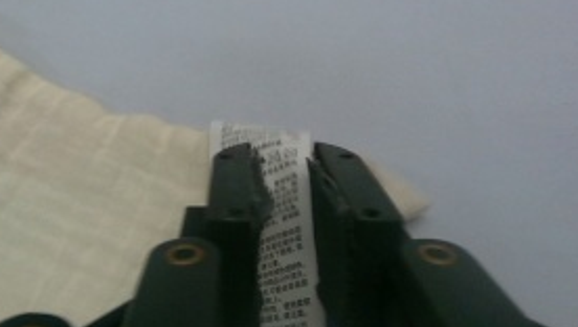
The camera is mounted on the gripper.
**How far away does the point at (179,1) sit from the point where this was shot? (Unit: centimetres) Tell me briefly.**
The distance from the camera to the point at (179,1) is 18.1 cm.

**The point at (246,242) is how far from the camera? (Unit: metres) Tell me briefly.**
The z-distance from the camera to the point at (246,242) is 0.077 m.

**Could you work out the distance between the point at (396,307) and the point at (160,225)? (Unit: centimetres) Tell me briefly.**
Taking depth into account, the point at (396,307) and the point at (160,225) are 7.9 cm apart.

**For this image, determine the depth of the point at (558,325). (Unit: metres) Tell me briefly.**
Relative to the camera, the point at (558,325) sits at a depth of 0.118 m.

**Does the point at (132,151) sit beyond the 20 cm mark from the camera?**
no

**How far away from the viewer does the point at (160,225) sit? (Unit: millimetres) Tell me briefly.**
The point at (160,225) has a depth from the camera of 131 mm.

